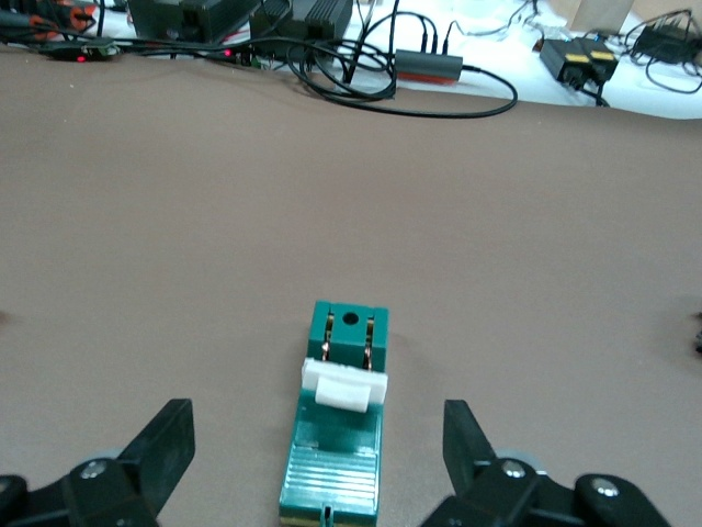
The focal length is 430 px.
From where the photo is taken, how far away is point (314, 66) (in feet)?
1.85

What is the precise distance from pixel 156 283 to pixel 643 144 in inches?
21.04

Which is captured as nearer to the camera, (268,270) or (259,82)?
(268,270)

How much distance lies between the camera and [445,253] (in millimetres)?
337

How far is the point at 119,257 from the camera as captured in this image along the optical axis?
31.2 cm

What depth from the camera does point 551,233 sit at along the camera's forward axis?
0.36 meters

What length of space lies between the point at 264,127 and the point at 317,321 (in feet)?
1.00

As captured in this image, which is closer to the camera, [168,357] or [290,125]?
[168,357]

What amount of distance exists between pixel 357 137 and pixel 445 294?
22.8 cm

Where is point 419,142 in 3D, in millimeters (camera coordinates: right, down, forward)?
(70, -136, 458)

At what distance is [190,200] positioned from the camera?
1.195 feet

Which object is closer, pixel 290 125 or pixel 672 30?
pixel 290 125

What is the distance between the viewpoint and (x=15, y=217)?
1.098ft

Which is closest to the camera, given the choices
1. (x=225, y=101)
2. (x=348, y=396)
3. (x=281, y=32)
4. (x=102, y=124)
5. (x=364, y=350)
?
(x=348, y=396)

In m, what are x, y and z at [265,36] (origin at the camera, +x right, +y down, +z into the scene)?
(-0.118, -0.308, 0.563)

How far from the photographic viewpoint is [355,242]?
340mm

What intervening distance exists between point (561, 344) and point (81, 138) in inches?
18.53

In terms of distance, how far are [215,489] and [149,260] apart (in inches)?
6.89

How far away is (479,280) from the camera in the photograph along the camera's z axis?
12.56 inches

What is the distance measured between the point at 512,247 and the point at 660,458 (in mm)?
172

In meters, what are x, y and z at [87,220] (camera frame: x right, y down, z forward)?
(-0.214, -0.038, 0.338)

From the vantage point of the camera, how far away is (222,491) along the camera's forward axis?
0.21 metres

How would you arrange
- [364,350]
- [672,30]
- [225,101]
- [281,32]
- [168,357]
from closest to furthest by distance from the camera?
1. [364,350]
2. [168,357]
3. [225,101]
4. [281,32]
5. [672,30]
